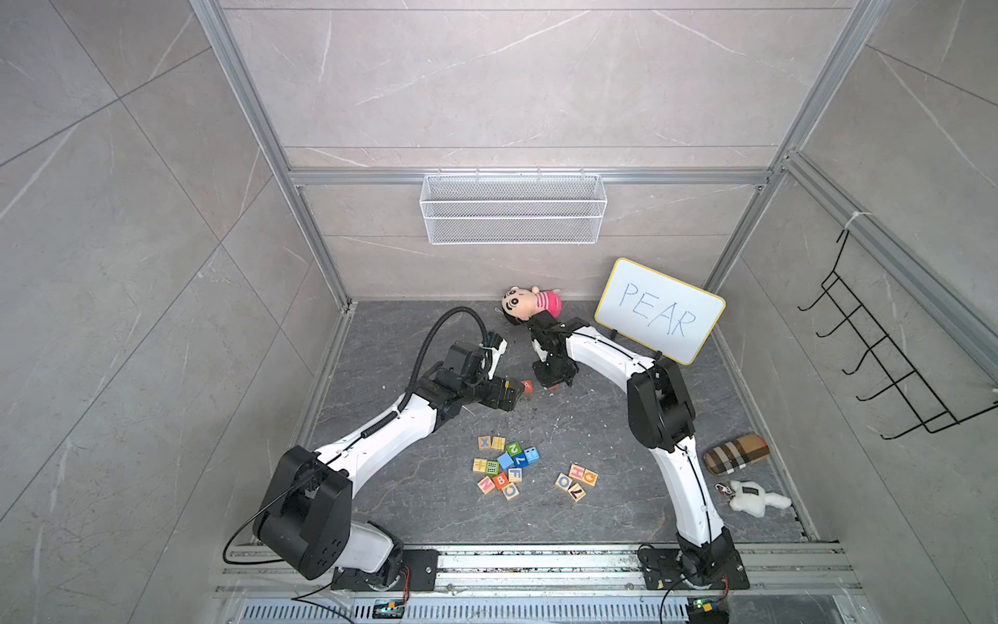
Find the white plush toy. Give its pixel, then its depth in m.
(750, 498), 0.812 m
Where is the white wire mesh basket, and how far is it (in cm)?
(452, 216), 95.5 cm
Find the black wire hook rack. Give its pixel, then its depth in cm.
(908, 385), 65.7 cm
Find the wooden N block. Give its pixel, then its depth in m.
(487, 484), 0.849 m
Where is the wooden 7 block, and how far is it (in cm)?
(576, 492), 83.8 cm
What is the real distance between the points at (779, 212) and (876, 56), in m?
0.334
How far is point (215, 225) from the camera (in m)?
0.727
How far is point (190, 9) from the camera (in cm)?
67.2
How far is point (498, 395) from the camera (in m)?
0.754
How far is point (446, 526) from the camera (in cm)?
80.9
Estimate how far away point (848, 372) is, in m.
0.728
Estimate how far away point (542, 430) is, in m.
0.947
